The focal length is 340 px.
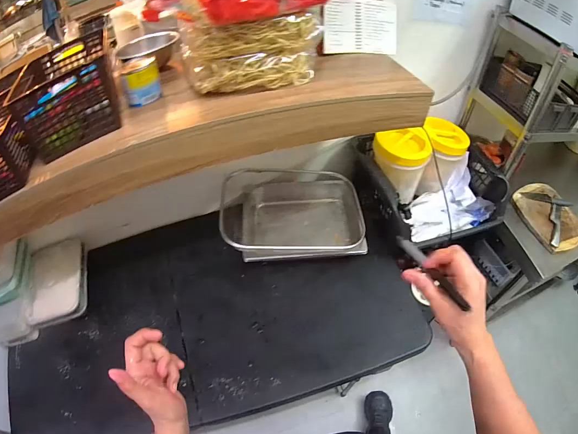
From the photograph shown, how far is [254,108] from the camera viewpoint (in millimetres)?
579

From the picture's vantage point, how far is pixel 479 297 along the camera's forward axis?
31.9 cm

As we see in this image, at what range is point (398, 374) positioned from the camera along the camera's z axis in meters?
1.276

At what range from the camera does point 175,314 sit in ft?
2.667

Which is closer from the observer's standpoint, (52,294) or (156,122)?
(156,122)

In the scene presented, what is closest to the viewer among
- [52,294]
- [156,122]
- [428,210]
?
[156,122]

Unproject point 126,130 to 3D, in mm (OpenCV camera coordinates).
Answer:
(-285, -162, 534)

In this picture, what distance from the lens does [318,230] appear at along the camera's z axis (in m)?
0.973

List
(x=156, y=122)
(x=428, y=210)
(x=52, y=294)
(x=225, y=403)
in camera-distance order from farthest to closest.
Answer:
(x=428, y=210)
(x=52, y=294)
(x=225, y=403)
(x=156, y=122)

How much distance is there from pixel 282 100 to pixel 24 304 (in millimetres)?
855

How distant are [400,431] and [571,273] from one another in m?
1.515

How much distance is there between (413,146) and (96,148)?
780 mm

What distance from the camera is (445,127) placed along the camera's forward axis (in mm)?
962

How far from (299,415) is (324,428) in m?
0.122

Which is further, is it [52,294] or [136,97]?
[52,294]

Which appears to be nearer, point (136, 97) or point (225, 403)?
point (136, 97)

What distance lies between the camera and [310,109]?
606mm

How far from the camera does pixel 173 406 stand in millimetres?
319

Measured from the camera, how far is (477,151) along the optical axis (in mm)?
1006

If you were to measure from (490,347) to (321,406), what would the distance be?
1.168 meters

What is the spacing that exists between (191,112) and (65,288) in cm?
61.4

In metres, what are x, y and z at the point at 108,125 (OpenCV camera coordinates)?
(-0.315, -0.174, 0.519)

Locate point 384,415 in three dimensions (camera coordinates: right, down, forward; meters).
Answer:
(0.410, 0.830, 1.207)
